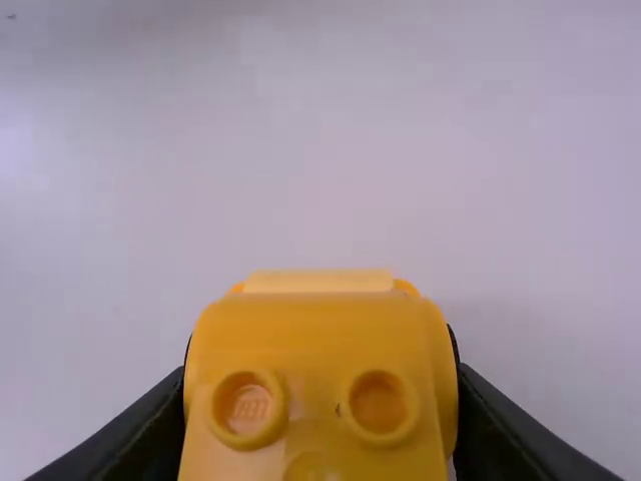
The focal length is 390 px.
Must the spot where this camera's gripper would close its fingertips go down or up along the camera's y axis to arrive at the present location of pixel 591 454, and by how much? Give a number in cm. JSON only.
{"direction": "down", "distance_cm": 2.1}

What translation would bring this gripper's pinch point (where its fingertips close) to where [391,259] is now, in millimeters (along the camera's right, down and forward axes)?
(24, -30, 43)

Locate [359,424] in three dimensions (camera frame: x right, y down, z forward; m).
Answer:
(0.006, 0.028, 0.060)

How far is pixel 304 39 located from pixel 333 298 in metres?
0.174

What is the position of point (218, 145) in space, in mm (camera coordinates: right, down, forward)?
(-46, -44, 175)

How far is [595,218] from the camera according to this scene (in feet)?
0.441

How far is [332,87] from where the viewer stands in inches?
7.22

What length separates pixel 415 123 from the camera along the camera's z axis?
0.166 meters

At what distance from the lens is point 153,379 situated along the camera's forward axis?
12.8 cm

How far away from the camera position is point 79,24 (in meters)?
0.240

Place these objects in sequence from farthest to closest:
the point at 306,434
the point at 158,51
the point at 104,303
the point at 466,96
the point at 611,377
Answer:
the point at 158,51, the point at 466,96, the point at 104,303, the point at 611,377, the point at 306,434

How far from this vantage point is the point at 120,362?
0.133 m

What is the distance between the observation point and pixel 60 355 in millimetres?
137

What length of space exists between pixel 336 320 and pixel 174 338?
0.280 feet

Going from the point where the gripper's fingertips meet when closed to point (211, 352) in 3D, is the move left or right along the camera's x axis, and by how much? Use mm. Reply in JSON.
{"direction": "left", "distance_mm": 20}

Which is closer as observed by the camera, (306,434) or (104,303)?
(306,434)

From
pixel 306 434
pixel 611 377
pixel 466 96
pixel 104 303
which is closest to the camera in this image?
pixel 306 434

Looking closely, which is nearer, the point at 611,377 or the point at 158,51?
the point at 611,377

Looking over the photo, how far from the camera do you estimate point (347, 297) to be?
0.248 feet

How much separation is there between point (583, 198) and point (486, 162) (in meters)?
0.036

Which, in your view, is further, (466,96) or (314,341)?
(466,96)

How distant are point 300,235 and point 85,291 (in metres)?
0.085

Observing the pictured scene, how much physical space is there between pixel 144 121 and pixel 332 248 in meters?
0.118

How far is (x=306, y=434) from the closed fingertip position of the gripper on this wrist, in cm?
3.5

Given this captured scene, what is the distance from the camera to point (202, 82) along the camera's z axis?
197mm

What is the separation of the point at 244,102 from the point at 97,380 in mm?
132

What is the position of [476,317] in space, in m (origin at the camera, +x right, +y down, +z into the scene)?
(0.049, 0.023, 0.124)
